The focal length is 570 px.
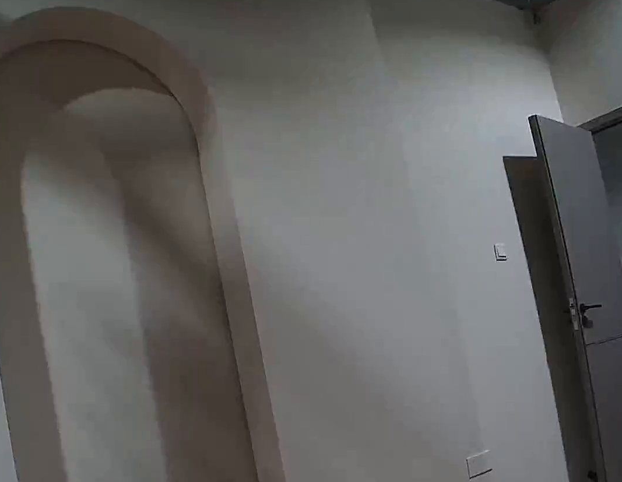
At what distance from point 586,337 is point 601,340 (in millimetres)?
162

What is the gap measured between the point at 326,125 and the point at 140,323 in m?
1.037

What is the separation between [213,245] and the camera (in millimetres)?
2019

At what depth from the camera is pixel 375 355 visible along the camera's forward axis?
81.55 inches

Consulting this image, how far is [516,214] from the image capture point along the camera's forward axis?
10.460 feet

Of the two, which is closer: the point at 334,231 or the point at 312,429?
the point at 312,429

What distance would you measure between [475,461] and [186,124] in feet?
5.933

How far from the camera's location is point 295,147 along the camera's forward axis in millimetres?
2127

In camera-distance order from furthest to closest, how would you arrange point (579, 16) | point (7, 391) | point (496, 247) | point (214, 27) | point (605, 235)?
point (579, 16) → point (605, 235) → point (496, 247) → point (214, 27) → point (7, 391)

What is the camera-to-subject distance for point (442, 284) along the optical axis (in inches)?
104.14

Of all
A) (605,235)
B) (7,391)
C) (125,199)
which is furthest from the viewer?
(605,235)

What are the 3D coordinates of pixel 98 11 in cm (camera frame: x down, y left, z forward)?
(-74.5, 66.7, 181.9)

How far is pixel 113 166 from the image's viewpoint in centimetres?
189.0

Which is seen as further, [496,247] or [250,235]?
[496,247]

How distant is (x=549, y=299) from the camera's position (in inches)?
124.47

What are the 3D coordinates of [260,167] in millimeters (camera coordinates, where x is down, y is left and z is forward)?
(-260, 170, 2004)

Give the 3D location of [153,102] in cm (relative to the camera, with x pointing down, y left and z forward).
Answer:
(-50.3, 55.3, 205.2)

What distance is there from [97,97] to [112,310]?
0.736m

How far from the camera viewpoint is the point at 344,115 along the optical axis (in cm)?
232.1

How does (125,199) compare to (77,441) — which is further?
(125,199)

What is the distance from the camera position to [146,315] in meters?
1.798

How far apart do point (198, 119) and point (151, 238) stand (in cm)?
46.6

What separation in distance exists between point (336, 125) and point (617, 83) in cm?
223.9
